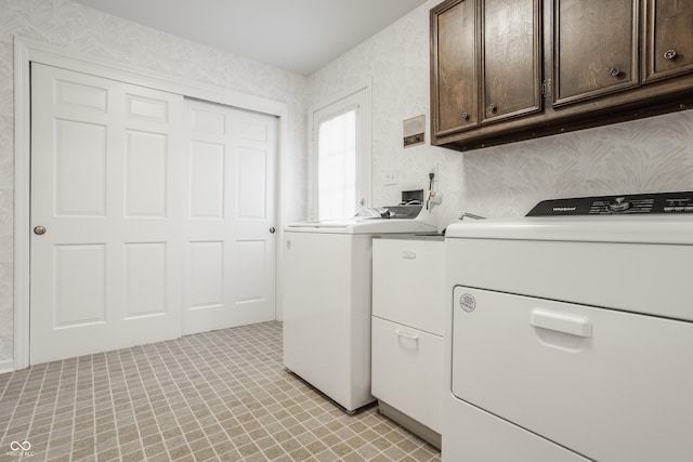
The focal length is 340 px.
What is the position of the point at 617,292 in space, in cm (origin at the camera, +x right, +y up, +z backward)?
(64, -14, -81)

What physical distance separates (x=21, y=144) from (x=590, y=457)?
319 centimetres

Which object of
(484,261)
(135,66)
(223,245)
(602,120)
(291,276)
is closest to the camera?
(484,261)

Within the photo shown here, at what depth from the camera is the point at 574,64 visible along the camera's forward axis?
1.31 meters

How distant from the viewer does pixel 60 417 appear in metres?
1.66

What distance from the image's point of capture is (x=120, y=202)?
2.56 m

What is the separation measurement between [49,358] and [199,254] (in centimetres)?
118

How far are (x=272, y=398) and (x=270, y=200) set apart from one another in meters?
1.95

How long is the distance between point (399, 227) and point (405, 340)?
61 cm

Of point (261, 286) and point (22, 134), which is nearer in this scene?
point (22, 134)

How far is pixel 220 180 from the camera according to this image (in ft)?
10.0

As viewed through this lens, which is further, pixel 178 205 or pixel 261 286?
pixel 261 286

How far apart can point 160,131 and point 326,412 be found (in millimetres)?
2400

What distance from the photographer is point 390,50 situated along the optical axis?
254 cm

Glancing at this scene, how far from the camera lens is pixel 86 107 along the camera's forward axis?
242 cm

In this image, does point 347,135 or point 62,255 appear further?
point 347,135

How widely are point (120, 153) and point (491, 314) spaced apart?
2.73 m

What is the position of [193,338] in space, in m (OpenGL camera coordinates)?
(-1.26, -0.88, -2.83)

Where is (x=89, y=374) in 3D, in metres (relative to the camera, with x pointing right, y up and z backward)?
(-1.59, -0.89, -2.12)

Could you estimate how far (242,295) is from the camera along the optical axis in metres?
3.20

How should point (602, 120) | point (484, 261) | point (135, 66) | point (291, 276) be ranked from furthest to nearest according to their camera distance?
1. point (135, 66)
2. point (291, 276)
3. point (602, 120)
4. point (484, 261)

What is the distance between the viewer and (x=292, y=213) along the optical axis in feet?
11.3

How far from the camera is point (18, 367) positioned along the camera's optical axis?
7.18ft
